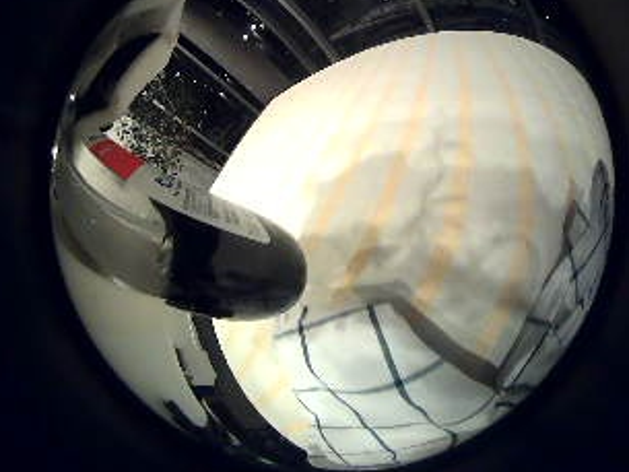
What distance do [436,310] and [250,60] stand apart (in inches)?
109.17

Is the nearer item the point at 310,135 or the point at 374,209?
the point at 374,209

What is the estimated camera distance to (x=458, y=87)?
0.090m

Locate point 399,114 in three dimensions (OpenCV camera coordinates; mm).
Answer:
(119, -164, 153)

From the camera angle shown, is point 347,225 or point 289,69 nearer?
point 347,225

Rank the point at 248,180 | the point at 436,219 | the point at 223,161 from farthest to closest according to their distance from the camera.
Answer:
1. the point at 223,161
2. the point at 248,180
3. the point at 436,219

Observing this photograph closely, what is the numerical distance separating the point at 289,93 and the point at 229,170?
52.3cm

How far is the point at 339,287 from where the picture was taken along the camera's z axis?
0.153m

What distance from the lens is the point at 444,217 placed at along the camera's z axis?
0.104 meters

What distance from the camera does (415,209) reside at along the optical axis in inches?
4.81

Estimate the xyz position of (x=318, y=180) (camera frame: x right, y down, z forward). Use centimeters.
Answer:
(0.5, -8.0, 21.8)

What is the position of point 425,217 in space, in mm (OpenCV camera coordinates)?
(95, -11, 115)

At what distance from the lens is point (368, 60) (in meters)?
0.258

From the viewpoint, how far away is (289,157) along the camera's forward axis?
301 millimetres

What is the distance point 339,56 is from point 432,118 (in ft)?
7.101

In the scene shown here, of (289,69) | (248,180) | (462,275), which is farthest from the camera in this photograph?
(289,69)

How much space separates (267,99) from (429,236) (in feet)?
8.703

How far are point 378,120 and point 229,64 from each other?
8.344 feet

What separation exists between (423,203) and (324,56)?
2.971 meters

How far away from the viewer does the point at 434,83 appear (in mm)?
117

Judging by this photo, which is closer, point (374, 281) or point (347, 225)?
point (374, 281)

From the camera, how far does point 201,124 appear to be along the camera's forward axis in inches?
96.78

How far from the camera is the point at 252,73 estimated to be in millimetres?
1309
